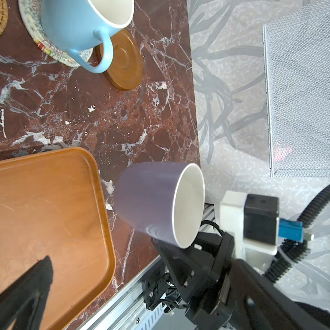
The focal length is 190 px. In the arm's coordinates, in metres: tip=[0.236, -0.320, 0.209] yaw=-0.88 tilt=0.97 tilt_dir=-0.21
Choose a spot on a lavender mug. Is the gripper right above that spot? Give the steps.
Lavender mug: pixel (146, 200)
Going straight down, the gripper lands at: (15, 219)
Gap right in the picture ≈ 0.080 m
Gap up in the picture ≈ 0.023 m
Picture right, in the arm's axes = (cos(yaw), sin(yaw)) = (cos(-0.88), sin(-0.88)) = (0.637, -0.771)
Picture up, in the arm's axes = (-sin(yaw), cos(yaw)) = (0.771, 0.637)
Move = gap right × picture right + gap up × picture up = 0.080 × (0.637, -0.771) + 0.023 × (0.771, 0.637) = (0.069, -0.047) m
New position = tip + move = (0.236, -0.320) + (0.069, -0.047) = (0.305, -0.367) m
Length of the move = √(0.069² + (-0.047)²) = 0.083 m
Lined up (within 0.02 m)? 0.083 ≥ 0.02, so no
